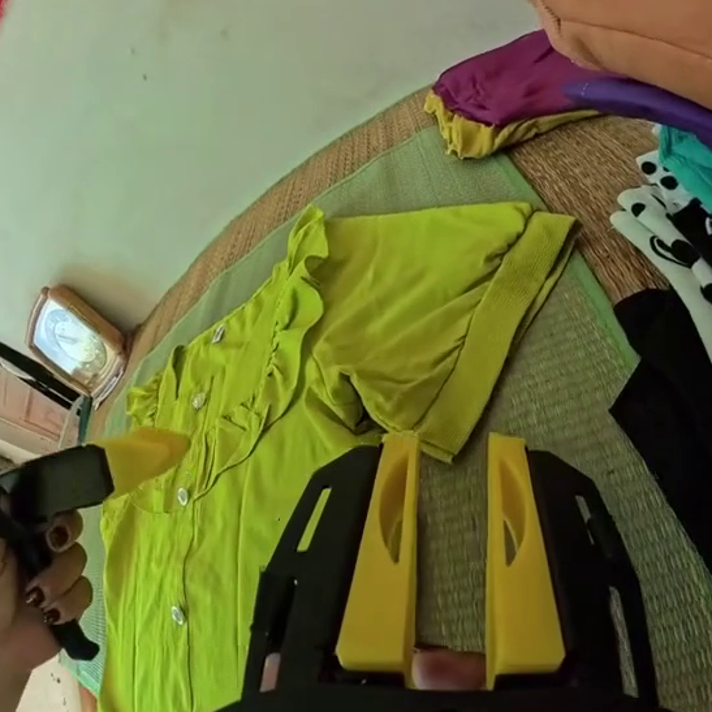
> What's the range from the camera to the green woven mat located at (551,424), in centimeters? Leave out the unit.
14.6
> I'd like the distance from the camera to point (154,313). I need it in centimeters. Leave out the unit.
91.3
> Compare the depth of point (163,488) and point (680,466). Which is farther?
point (163,488)
